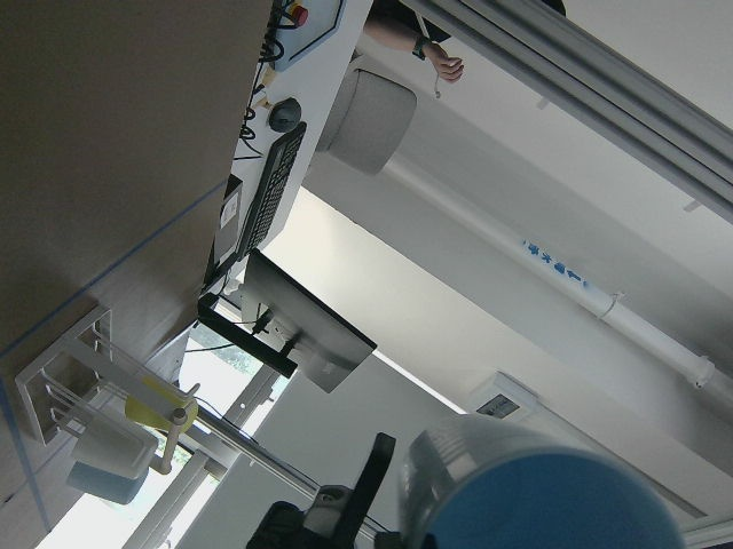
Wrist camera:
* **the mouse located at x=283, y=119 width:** 3.1 in
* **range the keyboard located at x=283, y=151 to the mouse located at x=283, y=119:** 6.3 in
